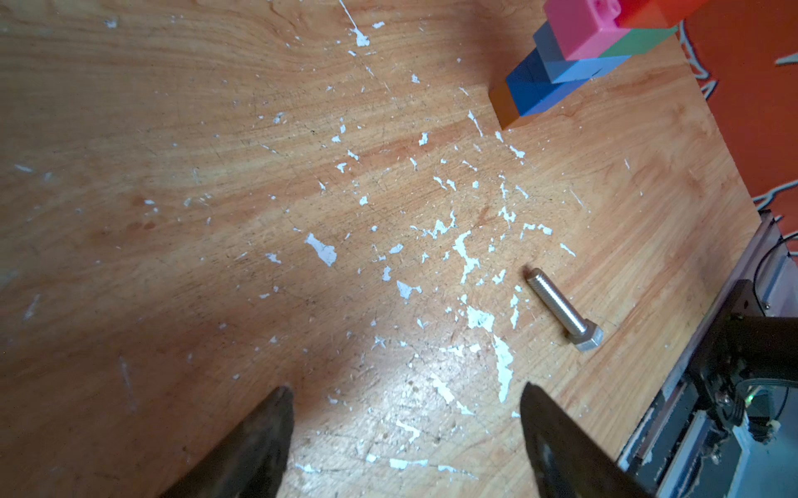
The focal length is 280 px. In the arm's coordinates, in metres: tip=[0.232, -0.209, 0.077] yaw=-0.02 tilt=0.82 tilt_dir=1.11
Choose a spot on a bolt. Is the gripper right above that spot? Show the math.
Bolt: at (586, 334)
Where the gripper would land: (356, 368)
Offset right in the image ≈ 0.166 m
Offset up in the image ≈ 0.013 m
Image right, in the arm's axes = (cos(yaw), sin(yaw)) = (cos(-0.02), sin(-0.02)) = (1.000, -0.020)
Image up, in the arm's axes = (-sin(yaw), cos(yaw)) = (0.020, 1.000)
Move = offset right * image right + offset up * image up = 0.166 * (1.000, -0.020) + 0.013 * (0.020, 1.000) = (0.166, 0.010) m
Target = tip + move = (0.232, -0.209) + (0.166, 0.010) = (0.398, -0.199) m
Length of the move = sqrt(0.166^2 + 0.010^2) = 0.166 m
Lined up (within 0.02 m)? 0.166 >= 0.02, so no
